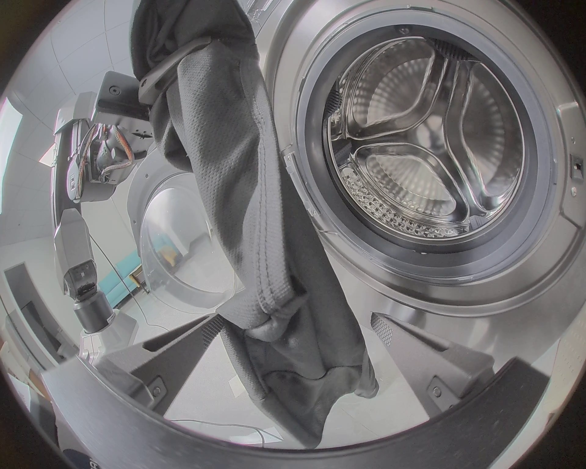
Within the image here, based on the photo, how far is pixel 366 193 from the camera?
476mm

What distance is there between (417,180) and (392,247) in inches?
10.63

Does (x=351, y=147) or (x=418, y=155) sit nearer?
(x=418, y=155)

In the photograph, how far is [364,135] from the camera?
40.7 centimetres

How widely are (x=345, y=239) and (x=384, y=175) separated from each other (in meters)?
0.309

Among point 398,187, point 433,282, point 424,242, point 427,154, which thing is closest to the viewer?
point 433,282

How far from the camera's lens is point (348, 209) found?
0.306 meters

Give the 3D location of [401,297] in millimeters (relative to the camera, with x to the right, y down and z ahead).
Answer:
(188, 112, 232)

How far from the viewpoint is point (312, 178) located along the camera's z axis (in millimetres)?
262

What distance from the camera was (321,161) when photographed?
271 millimetres

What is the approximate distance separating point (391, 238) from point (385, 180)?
0.264m

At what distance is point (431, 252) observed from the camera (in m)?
0.213

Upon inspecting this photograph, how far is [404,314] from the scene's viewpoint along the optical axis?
0.246 metres

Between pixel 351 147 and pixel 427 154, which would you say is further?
pixel 351 147

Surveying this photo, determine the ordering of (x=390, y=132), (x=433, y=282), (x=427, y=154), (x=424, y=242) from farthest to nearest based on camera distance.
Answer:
(x=390, y=132) > (x=427, y=154) > (x=424, y=242) > (x=433, y=282)

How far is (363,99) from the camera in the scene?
34.8cm

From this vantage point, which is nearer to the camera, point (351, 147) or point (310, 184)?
point (310, 184)

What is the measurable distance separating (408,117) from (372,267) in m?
0.377

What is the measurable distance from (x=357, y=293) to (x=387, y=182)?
0.348m

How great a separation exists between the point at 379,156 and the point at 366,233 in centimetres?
29.8

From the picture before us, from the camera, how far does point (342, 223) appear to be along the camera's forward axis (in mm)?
279

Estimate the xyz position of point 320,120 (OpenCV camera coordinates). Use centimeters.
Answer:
(4.5, -18.4, 22.4)

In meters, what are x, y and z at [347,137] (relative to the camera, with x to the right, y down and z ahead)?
(0.176, -0.312, 0.450)
